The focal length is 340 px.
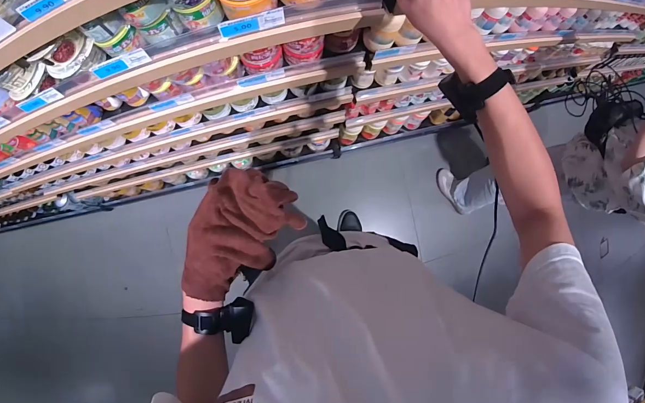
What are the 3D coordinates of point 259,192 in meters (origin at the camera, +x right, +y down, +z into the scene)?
(-0.091, -0.013, 0.486)

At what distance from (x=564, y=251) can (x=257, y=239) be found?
16.46 inches

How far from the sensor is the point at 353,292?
0.380m

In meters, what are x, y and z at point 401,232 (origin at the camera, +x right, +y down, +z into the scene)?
(0.377, 0.147, 1.558)

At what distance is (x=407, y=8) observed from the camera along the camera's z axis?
1.212 feet

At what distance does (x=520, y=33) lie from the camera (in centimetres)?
65.0

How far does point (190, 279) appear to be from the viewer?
433 millimetres

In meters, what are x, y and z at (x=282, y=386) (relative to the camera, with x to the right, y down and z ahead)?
(-0.029, 0.164, 0.264)

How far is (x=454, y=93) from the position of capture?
16.33 inches

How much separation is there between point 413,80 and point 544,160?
0.602 metres

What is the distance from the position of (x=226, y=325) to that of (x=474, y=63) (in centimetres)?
48.5

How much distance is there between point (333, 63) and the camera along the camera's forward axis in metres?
0.641

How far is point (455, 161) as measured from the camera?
56.91 inches

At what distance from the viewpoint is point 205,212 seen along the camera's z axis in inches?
16.92

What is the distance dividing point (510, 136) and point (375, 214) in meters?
1.201

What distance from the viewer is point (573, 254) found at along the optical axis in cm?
29.7
